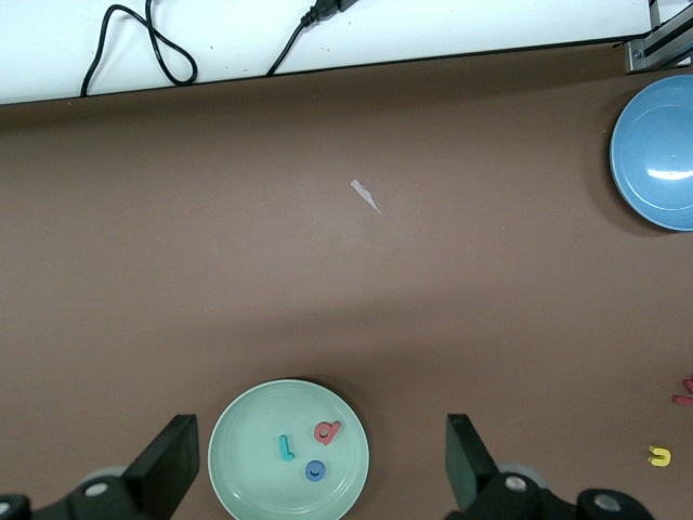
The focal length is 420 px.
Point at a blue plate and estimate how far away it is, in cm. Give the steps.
Location: (659, 151)
Edge pixels: (651, 83), (651, 221)
Size in the image = 221 - 83 = 138 px
True size ≈ 17.8 cm
Distance = focal length × true size / size in the image = 420 × 17.8 / 138 = 54.2 cm
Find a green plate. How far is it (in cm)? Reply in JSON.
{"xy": [233, 437], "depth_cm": 52.7}
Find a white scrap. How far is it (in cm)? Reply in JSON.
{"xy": [365, 195], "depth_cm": 54.2}
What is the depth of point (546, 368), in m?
0.55
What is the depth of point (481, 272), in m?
0.55
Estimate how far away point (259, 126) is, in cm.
53.8
